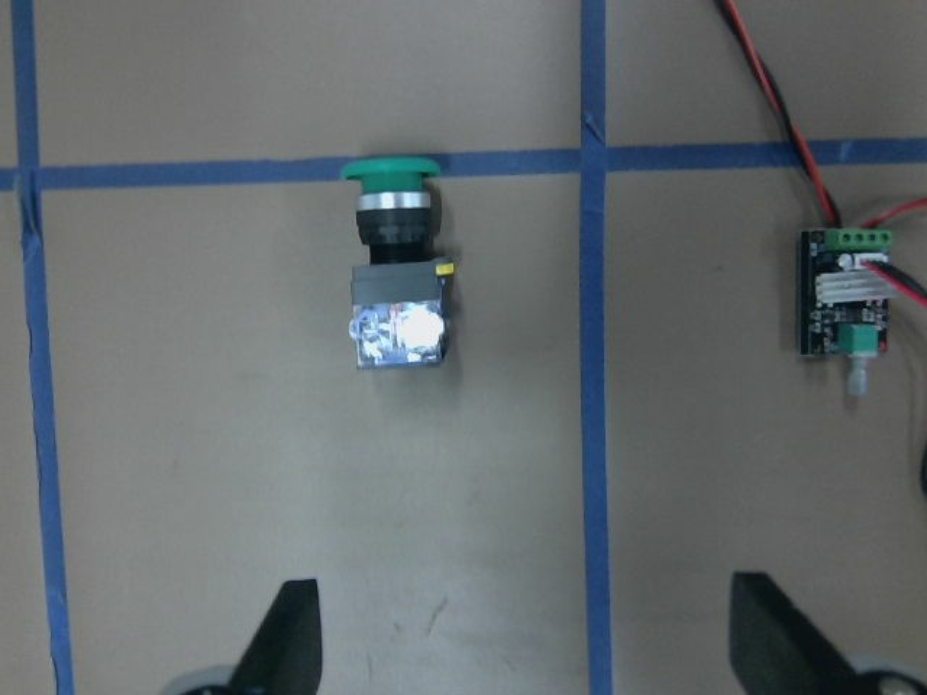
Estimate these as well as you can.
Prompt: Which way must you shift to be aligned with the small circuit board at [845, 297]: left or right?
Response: Right

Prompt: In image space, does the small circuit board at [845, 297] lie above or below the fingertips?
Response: Above

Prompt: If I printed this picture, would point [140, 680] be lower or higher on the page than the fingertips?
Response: Lower

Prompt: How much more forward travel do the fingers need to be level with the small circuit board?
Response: 109 mm

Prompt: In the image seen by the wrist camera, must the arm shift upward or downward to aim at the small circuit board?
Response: Up

